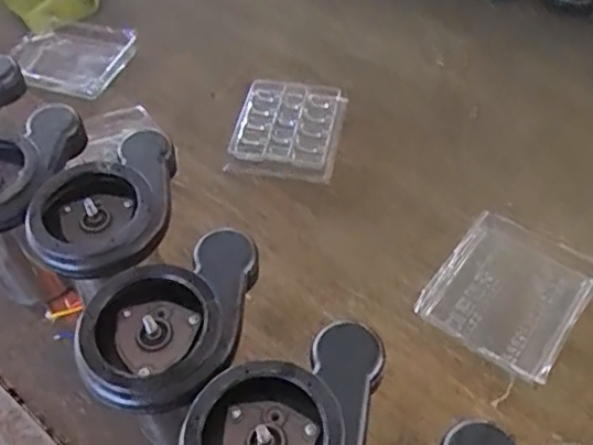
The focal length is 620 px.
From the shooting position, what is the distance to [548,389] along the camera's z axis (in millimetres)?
630

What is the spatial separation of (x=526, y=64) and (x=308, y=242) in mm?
487

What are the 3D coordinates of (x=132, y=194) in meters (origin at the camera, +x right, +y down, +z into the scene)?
(-0.152, -0.026, 0.578)

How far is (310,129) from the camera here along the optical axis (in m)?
0.86

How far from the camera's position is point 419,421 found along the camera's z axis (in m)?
0.61

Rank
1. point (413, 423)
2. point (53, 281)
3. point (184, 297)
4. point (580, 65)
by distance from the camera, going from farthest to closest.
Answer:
point (580, 65), point (53, 281), point (413, 423), point (184, 297)

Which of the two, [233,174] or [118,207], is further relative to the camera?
[233,174]

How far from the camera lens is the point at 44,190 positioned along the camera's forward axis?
576 mm

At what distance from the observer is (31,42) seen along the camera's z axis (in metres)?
1.01

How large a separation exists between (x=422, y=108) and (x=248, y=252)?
1.518 ft

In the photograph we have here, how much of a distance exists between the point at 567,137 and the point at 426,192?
0.720 feet

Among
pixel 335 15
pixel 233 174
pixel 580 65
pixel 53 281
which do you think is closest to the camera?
pixel 53 281

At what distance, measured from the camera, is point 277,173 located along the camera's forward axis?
2.714ft

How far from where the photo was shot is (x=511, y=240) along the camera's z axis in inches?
28.70

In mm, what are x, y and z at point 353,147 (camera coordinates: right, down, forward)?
(77, -102, 844)

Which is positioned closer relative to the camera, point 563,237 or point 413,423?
point 413,423

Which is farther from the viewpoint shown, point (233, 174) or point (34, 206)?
point (233, 174)

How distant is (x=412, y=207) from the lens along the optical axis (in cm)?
78.2

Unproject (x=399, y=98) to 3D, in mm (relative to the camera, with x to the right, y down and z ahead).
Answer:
(150, -181, 908)

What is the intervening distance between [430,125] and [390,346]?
354 mm

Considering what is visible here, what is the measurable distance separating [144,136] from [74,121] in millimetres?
81

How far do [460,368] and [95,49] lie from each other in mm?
731

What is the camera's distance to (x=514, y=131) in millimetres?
856
